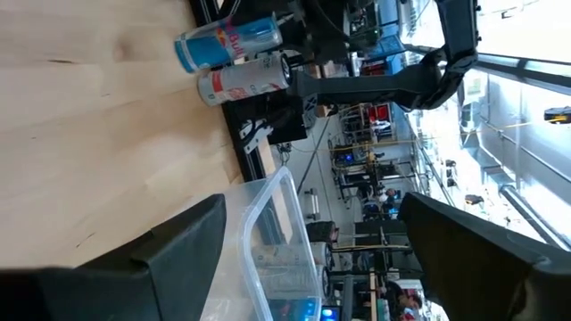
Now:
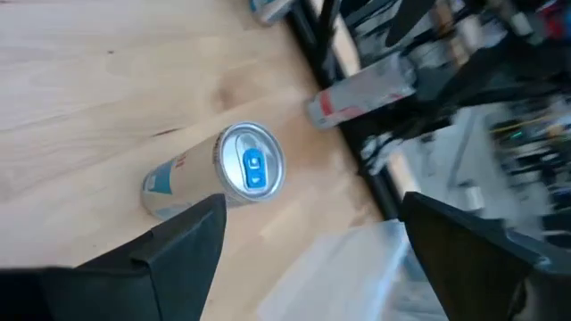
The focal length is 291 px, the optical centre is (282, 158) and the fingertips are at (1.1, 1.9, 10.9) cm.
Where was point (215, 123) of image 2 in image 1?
[113, 69]
